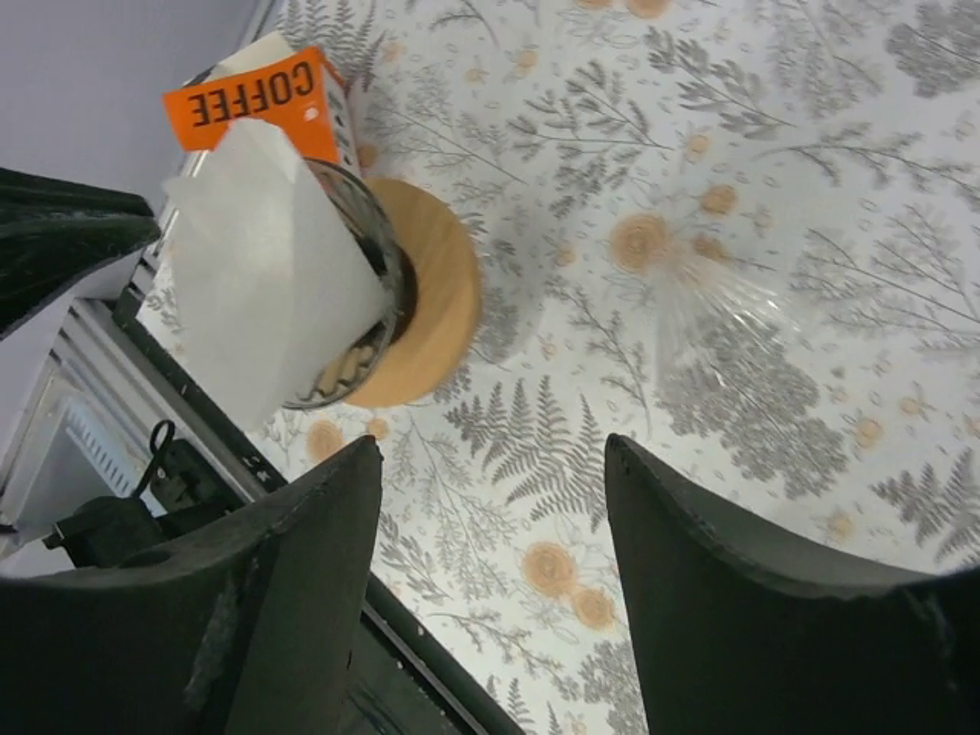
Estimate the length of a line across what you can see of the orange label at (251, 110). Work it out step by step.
Real size ~ 12.4 cm
Edges: (168, 117), (327, 105)
Size in the image = sqrt((327 - 168)**2 + (117 - 105)**2) = 159 px
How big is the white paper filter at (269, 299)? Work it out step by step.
Real size ~ 9.5 cm
Edges: (183, 177), (319, 370)
Size in the image = sqrt((319 - 183)**2 + (370 - 177)**2) = 236 px
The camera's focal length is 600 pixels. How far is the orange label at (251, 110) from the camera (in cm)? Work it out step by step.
Distance = focal length * real size / size in the image = 600 * 12.4 / 159 = 46.8 cm
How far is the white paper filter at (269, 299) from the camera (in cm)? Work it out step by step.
Distance = focal length * real size / size in the image = 600 * 9.5 / 236 = 24.2 cm
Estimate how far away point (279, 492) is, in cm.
10.3
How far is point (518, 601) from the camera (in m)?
0.45
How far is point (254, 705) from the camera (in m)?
0.07
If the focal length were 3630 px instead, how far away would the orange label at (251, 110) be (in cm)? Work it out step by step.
Distance = focal length * real size / size in the image = 3630 * 12.4 / 159 = 283.1 cm
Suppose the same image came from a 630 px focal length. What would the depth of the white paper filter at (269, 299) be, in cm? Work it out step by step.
Distance = focal length * real size / size in the image = 630 * 9.5 / 236 = 25.4 cm
